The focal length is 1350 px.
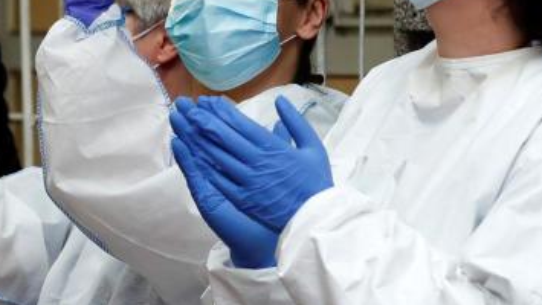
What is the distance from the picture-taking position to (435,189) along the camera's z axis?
2.36 meters

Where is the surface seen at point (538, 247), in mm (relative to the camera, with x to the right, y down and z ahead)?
(417, 149, 2110)

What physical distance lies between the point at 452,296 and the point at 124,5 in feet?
5.04

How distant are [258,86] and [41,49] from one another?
1.76 ft

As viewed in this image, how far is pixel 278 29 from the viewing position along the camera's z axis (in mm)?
3098

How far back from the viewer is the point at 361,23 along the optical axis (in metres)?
3.65

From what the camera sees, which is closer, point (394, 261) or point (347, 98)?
point (394, 261)

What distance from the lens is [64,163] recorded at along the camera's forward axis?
109 inches

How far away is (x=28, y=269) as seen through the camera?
3176 millimetres

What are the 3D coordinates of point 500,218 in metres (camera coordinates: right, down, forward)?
(0.37, 0.11, 2.16)

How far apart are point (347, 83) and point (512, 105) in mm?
1692

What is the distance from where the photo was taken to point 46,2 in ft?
15.9

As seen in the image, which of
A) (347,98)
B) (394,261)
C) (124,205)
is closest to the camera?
(394,261)

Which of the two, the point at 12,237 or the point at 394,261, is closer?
the point at 394,261

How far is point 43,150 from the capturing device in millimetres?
2837

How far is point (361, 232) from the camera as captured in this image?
6.92 feet

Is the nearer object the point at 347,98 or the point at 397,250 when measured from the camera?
the point at 397,250

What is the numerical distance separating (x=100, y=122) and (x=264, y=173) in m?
0.69

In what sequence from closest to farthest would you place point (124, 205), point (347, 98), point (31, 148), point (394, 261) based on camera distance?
point (394, 261), point (124, 205), point (347, 98), point (31, 148)

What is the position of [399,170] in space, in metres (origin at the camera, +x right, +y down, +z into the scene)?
(0.24, 0.03, 2.50)

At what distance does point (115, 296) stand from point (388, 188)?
0.78m

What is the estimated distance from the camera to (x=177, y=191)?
2744 mm

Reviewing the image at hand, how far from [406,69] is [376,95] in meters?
0.08
